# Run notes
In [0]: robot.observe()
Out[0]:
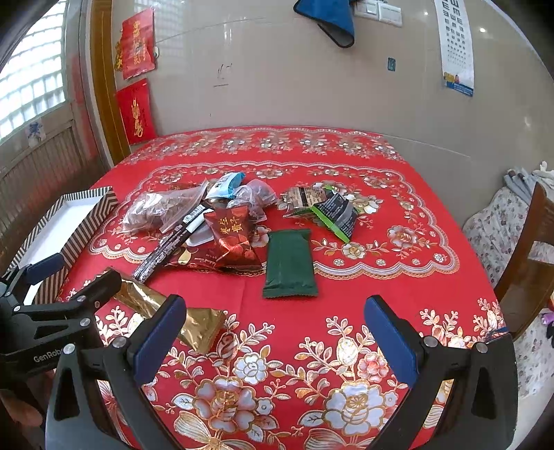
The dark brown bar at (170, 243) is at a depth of 227 mm.
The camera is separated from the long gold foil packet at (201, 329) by 154 mm.
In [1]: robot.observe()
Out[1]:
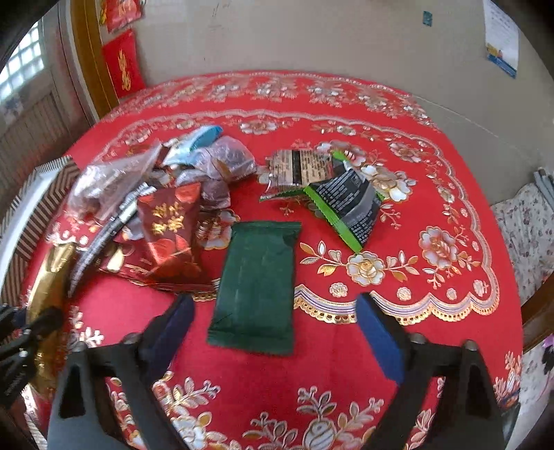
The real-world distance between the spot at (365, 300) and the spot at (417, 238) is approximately 105 mm.
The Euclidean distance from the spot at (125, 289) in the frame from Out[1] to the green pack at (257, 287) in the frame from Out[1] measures 108 mm.
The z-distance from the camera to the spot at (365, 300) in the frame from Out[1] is 95 mm.
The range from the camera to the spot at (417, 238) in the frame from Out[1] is 157 mm.
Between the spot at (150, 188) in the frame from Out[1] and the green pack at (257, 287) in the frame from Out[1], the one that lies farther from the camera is the spot at (150, 188) in the frame from Out[1].
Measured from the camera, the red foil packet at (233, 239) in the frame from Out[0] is 220 mm away.
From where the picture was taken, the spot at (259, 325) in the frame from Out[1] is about 118 mm away.
